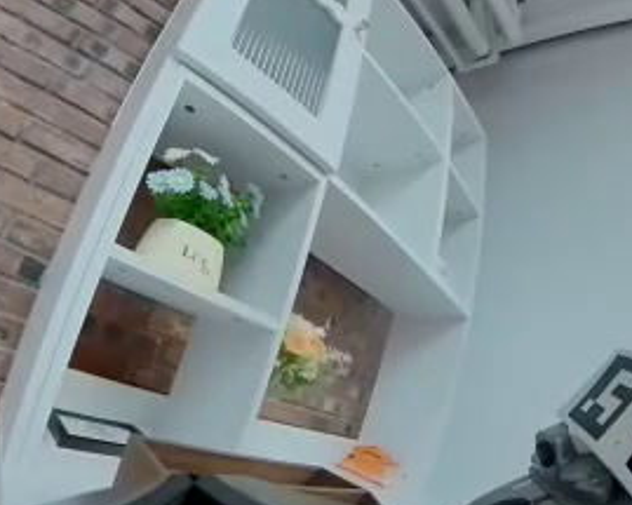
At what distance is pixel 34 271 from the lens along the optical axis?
481 mm

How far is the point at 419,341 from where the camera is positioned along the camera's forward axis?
110.5 cm

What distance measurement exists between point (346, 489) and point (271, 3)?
25.49 inches

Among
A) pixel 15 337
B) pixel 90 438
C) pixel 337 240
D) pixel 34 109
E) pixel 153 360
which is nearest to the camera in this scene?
pixel 90 438

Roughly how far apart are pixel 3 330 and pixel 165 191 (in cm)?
39.0

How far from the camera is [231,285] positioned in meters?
0.576

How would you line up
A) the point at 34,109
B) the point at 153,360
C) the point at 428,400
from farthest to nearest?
the point at 428,400
the point at 153,360
the point at 34,109

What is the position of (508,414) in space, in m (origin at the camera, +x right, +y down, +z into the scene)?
(0.555, 0.418, 0.933)

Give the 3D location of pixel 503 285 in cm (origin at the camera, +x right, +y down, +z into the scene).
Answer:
(60.5, 9.1, 115.8)

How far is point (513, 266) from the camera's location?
47.53 inches

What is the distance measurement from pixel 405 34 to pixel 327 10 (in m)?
0.437

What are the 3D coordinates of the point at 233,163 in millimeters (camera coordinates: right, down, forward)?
(-126, -147, 563)

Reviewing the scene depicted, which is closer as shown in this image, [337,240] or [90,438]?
[90,438]

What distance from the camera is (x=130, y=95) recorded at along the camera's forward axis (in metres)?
0.535

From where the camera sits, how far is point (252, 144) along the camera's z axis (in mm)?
515

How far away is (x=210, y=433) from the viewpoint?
468 millimetres

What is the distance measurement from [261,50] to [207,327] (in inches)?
17.93

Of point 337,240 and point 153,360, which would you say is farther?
point 337,240

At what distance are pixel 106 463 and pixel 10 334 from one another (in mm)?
324

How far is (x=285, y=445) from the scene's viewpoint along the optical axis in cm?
78.5

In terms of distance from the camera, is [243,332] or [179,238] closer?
[179,238]

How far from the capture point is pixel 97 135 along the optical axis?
0.590 metres

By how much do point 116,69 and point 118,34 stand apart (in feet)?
0.300
